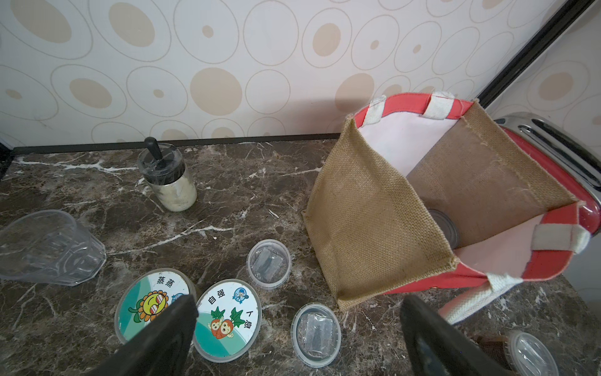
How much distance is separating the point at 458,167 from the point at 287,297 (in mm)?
363

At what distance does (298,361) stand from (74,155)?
0.559 meters

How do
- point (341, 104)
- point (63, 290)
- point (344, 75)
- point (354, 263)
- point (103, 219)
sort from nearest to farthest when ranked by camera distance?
point (354, 263), point (63, 290), point (103, 219), point (344, 75), point (341, 104)

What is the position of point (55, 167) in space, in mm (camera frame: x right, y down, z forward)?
(-470, -36, 405)

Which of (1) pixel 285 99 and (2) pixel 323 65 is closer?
(2) pixel 323 65

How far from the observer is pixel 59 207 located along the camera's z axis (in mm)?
371

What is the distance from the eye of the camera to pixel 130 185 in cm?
41.2

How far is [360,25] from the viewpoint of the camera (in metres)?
0.413

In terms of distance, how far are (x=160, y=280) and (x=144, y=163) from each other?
0.544 ft

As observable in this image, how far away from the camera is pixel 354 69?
48.7 centimetres

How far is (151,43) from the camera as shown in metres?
0.357

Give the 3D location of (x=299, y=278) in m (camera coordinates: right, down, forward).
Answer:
(0.003, 0.152, 0.378)

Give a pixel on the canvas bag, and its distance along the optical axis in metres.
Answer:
(373,228), 0.250 metres

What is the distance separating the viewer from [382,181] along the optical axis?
9.20 inches

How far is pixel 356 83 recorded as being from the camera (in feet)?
1.700

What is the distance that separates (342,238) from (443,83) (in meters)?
0.558

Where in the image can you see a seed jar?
(444,228)

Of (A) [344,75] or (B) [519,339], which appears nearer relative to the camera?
(B) [519,339]

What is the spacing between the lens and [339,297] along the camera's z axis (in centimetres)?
36.3
